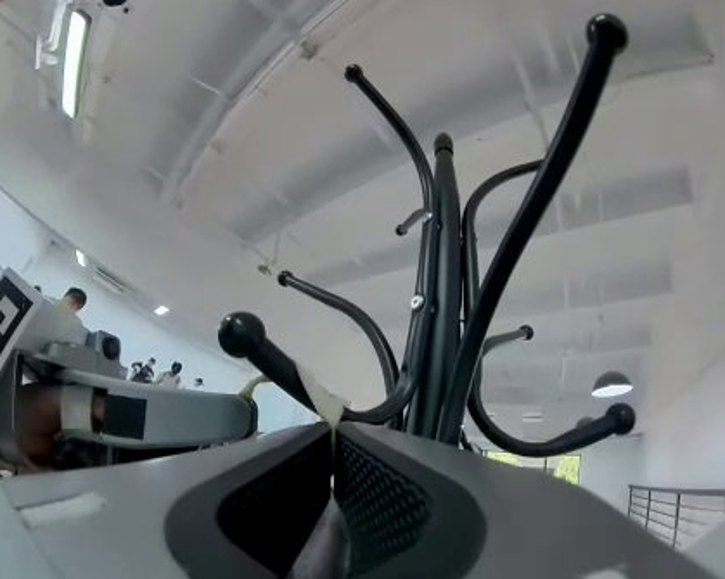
**Question:** Measure how much further back point (215, 166) is relative to point (362, 460). (in feet)
**Answer:** roughly 8.0 feet

**Question:** Measure how much further back point (519, 358) is relative to point (468, 69). (in feet)
**Answer:** roughly 8.4 feet

**Question:** How far into the scene is point (127, 213), counting from the camera? (in feet)
**Answer:** roughly 8.8 feet

**Question:** I need to know if point (168, 197) is closer than 4 feet to the camera. Yes or no?
**Answer:** no

**Question:** Depth reading at point (237, 197)? (in feet)
**Answer:** roughly 9.6 feet

**Question:** I'm wondering how far point (468, 69) is from point (519, 358). (in feet)
**Answer:** roughly 13.8 feet

**Question:** What distance separates point (237, 197) from point (362, 460)? (in feet)
**Answer:** roughly 11.3 feet

